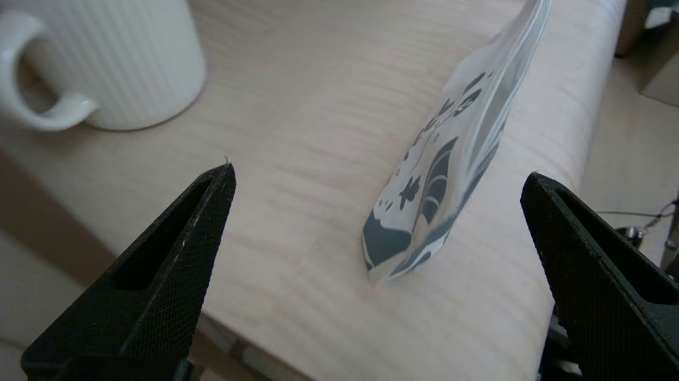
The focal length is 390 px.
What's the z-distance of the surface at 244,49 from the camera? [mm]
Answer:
298
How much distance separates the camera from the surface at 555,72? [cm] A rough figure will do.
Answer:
29
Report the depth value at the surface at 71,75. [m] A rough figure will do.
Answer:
0.21
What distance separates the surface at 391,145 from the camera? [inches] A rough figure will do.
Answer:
10
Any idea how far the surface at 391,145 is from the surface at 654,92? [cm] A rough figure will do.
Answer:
158
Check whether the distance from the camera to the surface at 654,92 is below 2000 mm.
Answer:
yes
